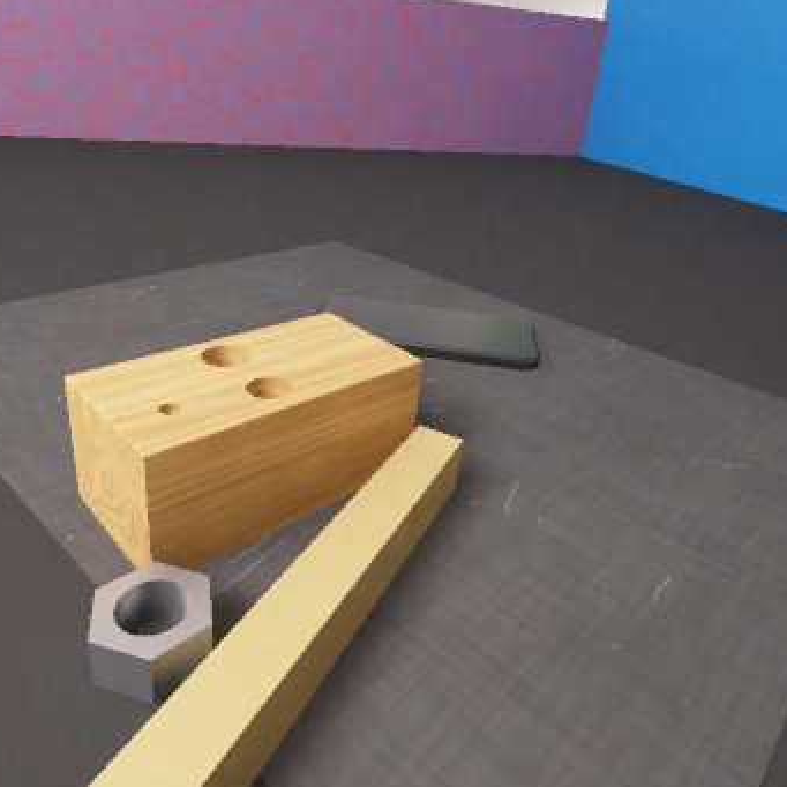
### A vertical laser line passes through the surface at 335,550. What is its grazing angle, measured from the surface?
~90°.

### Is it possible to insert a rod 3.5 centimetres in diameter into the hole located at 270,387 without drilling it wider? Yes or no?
No.

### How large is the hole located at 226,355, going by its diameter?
~2.0 centimetres.

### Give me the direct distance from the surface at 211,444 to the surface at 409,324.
~23.0 centimetres.

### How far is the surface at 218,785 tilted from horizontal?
~89°.

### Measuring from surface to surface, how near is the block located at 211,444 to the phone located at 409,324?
~7.7 centimetres.

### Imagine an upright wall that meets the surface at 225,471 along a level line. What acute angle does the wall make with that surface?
~0°.

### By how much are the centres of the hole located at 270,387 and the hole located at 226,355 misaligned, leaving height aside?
~3.1 centimetres.

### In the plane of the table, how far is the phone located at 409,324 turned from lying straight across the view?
~7°.

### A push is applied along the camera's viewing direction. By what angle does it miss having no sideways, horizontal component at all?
~62°.

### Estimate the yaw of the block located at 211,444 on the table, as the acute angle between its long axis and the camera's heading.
~42°.

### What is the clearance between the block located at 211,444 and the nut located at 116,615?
~0.6 centimetres.

